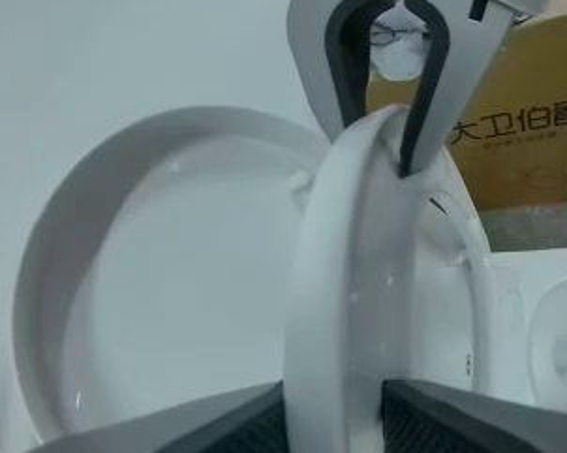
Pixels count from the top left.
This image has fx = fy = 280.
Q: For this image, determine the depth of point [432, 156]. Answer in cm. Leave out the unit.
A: 13.2
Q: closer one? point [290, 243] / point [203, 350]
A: point [203, 350]
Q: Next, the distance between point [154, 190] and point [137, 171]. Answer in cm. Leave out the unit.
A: 1.8
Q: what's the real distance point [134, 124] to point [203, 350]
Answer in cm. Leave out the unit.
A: 15.7
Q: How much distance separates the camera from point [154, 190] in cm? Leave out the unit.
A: 20.4
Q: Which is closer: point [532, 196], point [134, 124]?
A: point [134, 124]
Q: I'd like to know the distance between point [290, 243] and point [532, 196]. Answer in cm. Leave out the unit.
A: 85.6
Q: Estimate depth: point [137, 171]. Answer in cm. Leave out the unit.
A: 19.4
